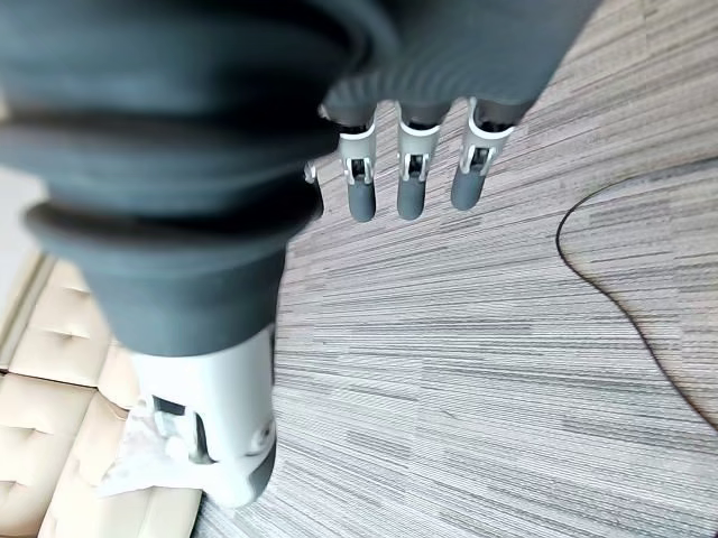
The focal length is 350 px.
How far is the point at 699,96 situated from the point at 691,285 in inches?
13.10

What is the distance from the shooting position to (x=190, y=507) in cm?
119.0

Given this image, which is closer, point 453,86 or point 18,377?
point 453,86

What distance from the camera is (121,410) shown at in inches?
44.80

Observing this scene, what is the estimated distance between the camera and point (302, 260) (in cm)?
132.4

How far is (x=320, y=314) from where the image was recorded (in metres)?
1.141

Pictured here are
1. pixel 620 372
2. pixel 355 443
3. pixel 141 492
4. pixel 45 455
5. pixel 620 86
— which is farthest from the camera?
pixel 45 455

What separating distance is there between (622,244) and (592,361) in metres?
0.206

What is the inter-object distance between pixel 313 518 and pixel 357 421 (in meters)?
0.262

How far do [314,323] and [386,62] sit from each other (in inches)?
43.12

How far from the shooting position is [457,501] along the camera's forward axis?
665 millimetres

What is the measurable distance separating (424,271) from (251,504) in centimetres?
85.7

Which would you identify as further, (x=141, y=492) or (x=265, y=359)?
(x=141, y=492)

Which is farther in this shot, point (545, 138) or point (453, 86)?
point (545, 138)

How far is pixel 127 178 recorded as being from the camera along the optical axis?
0.046m

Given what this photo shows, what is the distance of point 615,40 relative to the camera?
0.727 m

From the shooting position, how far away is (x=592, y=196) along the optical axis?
66.7 centimetres

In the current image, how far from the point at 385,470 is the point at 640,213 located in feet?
2.283

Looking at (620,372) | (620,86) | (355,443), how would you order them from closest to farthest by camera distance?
(620,372)
(620,86)
(355,443)

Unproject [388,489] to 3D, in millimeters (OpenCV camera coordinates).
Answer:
(100, 442, 773)

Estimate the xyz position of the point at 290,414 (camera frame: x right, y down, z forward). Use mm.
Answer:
(-159, 394, 1086)

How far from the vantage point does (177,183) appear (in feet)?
0.153

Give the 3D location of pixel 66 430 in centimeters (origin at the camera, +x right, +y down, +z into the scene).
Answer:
(-109.8, 58.4, 142.3)
